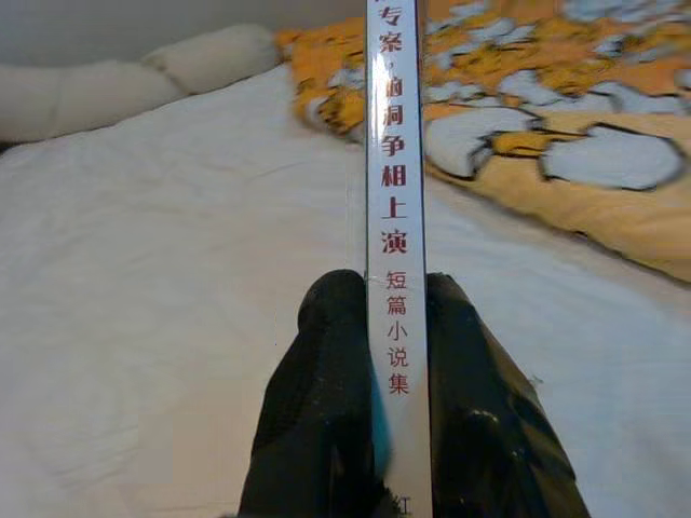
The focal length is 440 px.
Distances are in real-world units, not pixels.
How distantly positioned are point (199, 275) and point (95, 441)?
18.9 centimetres

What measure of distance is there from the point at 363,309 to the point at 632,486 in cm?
25.4

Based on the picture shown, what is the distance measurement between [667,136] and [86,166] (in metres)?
0.893

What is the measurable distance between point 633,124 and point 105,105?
101.6cm

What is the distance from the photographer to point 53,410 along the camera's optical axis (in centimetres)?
36.1

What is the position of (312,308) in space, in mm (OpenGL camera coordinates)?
(-7, -8, -82)

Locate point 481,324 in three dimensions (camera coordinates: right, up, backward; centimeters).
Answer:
(2.3, -1.1, -7.6)

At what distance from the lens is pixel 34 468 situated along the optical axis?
32.1 cm

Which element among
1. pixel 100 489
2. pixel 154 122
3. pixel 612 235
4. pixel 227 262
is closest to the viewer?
pixel 100 489

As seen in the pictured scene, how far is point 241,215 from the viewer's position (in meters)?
0.554

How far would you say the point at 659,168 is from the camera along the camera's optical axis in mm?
390

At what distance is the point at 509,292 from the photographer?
363mm

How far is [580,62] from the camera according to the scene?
68.6cm

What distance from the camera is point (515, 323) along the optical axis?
1.111 ft

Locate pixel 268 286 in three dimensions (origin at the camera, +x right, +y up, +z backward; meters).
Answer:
(-0.080, -0.023, -0.433)

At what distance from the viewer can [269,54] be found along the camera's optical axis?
1.080m

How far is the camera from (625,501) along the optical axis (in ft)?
0.789

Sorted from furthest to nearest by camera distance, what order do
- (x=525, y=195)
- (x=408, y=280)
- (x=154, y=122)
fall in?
1. (x=154, y=122)
2. (x=525, y=195)
3. (x=408, y=280)

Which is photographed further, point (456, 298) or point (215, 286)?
point (215, 286)

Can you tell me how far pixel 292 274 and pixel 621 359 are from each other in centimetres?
28.6

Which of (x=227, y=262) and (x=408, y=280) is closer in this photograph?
(x=408, y=280)

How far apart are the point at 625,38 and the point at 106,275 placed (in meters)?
0.861

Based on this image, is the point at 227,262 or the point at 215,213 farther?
the point at 215,213
